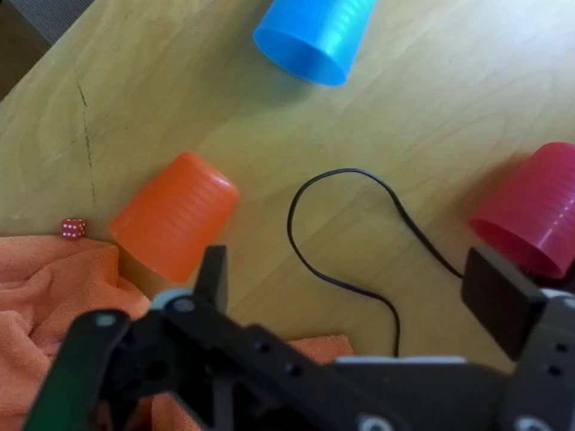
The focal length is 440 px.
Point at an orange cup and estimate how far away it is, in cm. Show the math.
Position in the image: (176, 216)
Opposite edges: (139, 263), (215, 168)
Apparent size = √((215 − 139)² + (263 − 168)²) = 122 px
Physical size ≈ 8.7 cm
Depth = focal length × physical size / apparent size = 440 × 8.7 / 122 = 31.4 cm
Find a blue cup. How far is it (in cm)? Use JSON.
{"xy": [321, 39], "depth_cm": 28.8}
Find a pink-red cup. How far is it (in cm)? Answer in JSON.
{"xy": [552, 203], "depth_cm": 30.4}
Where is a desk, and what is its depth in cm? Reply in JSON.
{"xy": [426, 120], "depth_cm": 36.6}
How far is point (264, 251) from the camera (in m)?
0.39
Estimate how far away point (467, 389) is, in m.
0.09
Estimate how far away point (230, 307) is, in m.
0.40
